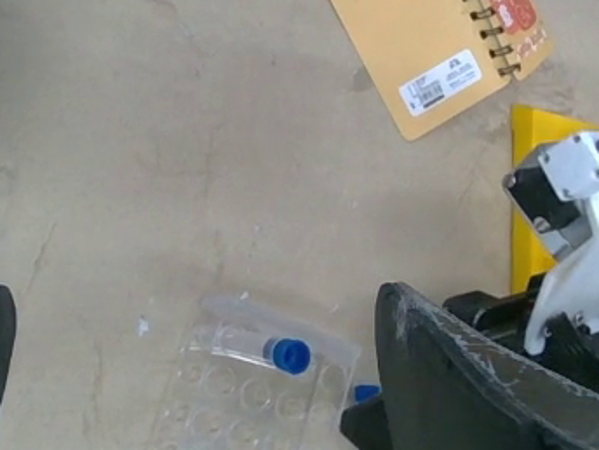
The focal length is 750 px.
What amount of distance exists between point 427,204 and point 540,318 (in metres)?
0.17

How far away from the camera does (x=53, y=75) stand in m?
0.34

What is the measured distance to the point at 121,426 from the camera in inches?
13.56

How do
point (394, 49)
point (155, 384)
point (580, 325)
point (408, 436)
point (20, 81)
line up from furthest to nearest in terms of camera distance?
point (394, 49), point (155, 384), point (20, 81), point (580, 325), point (408, 436)

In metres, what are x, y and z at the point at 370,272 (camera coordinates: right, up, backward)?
(0.038, -0.026, -0.425)

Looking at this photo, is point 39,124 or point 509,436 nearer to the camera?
point 509,436

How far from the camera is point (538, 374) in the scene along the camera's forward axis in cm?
10.1

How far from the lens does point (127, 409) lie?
34.6cm

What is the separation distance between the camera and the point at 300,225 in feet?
1.32

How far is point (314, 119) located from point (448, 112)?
8.8 centimetres

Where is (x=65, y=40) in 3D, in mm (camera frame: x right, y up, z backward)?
(-112, 88, -344)

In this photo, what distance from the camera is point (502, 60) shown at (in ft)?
1.49

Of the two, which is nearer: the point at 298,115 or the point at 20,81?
the point at 20,81

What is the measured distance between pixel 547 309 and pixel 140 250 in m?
0.18

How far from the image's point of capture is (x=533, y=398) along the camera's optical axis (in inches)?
3.60

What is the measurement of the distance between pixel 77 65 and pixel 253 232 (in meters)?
0.12

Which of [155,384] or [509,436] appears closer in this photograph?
[509,436]

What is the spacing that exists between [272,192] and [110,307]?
4.15 inches

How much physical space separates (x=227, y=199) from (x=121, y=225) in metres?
0.06

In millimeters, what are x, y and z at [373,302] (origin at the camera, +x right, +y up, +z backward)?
(39, -42, -424)

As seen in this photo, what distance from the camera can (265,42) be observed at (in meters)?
0.40

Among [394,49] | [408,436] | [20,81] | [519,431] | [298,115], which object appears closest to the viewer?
[519,431]

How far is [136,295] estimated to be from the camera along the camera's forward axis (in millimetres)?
353
